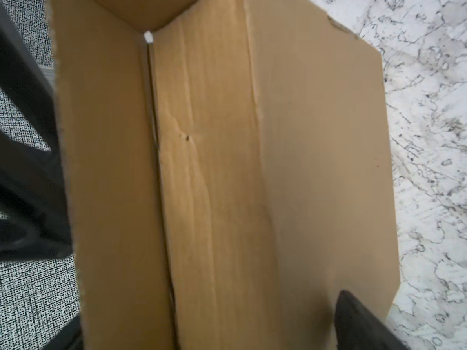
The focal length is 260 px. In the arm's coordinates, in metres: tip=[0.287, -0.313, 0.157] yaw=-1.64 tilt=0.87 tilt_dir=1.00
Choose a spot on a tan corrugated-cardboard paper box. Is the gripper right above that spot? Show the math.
Tan corrugated-cardboard paper box: at (224, 126)
Where the gripper would land: (219, 303)
Offset right in the picture: about 0.012 m
Offset up in the picture: about 0.059 m
Picture right, in the arm's axes = (cos(yaw), sin(yaw)) = (cos(-1.64), sin(-1.64)) = (-0.069, -0.998)
Picture up, in the arm's axes = (-sin(yaw), cos(yaw)) = (0.998, -0.069)
Move = offset right * picture right + offset up * picture up = 0.012 * (-0.069, -0.998) + 0.059 * (0.998, -0.069) = (0.058, -0.016) m
Target = tip + move = (0.287, -0.313) + (0.058, -0.016) = (0.345, -0.329) m
Distance to move = sqrt(0.058^2 + (-0.016)^2) = 0.060 m
Lined up (within 0.02 m)? 0.060 >= 0.02, so no
